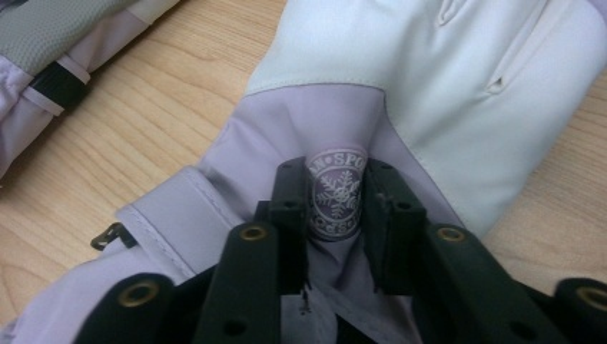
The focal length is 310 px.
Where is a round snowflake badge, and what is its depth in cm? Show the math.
Location: (335, 166)
Edge pixels: (337, 149), (337, 240)
Apparent size = 240 − 149 = 91 px
Actual size ≈ 2.7 cm
Distance from the camera = focal length × actual size / apparent size = 310 × 2.7 / 91 = 9.2 cm
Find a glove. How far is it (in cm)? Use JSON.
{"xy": [435, 86], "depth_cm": 9.9}
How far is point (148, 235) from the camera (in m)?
0.090
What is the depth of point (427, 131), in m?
0.099
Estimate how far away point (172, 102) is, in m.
0.155
